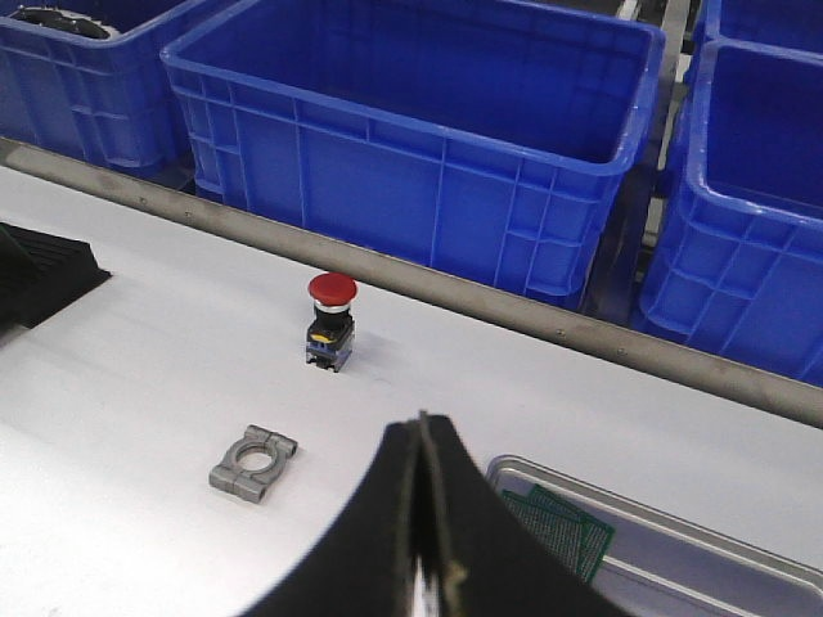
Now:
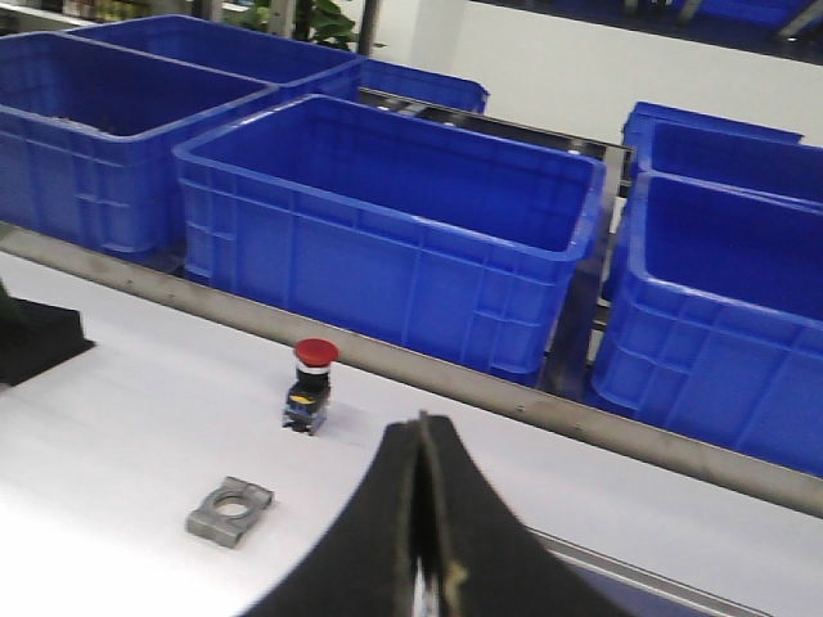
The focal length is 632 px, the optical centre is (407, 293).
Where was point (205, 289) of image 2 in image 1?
[219, 207]
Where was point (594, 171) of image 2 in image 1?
[651, 43]
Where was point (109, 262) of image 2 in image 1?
[118, 179]
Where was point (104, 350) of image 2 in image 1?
[121, 281]
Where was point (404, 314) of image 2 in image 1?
[431, 232]
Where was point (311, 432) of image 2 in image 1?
[336, 369]
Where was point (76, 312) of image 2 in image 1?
[86, 244]
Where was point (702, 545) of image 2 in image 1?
[750, 483]
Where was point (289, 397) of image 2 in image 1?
[310, 336]
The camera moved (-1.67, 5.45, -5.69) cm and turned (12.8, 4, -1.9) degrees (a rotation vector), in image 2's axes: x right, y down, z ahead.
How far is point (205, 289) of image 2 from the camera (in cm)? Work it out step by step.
In image 1: (219, 207)
Lens distortion: small
Without the rotation = (219, 207) rotated by (-12.8, -4, 1.9) degrees = (172, 341)
Parallax in y = 341 - 289 = 52 px
Pixels from centre = 341 - 293 = 48 px
Depth = (focal length * move down - pixels from centre * move ahead) / parallax = (632 * 5.45 - 48 * (-5.69)) / 52 = (3444.4 - (-273.12)) / 52 = 3717.52 / 52 = 71.5 cm
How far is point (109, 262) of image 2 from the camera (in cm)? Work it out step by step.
In image 1: (118, 179)
Lens distortion: small
Without the rotation = (118, 179) rotated by (-12.8, -4, 1.9) degrees = (70, 310)
Parallax in y = 310 - 262 = 48 px
Pixels from centre = 310 - 293 = 17 px
Depth = (focal length * move down - pixels from centre * move ahead) / parallax = (632 * 5.45 - 17 * (-5.69)) / 48 = (3444.4 - (-96.73)) / 48 = 3541.13 / 48 = 73.8 cm
